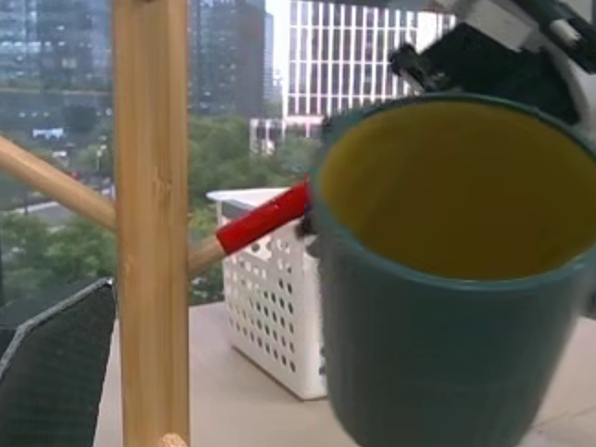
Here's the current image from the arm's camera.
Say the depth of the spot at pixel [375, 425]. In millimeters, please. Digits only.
220
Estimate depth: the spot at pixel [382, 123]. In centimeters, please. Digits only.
21.4
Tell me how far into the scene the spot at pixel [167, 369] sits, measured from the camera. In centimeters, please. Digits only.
21.7
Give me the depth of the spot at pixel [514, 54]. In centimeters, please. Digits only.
24.5
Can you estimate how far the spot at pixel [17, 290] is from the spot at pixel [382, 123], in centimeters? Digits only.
63.5
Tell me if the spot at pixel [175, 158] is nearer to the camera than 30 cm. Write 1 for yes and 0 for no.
1
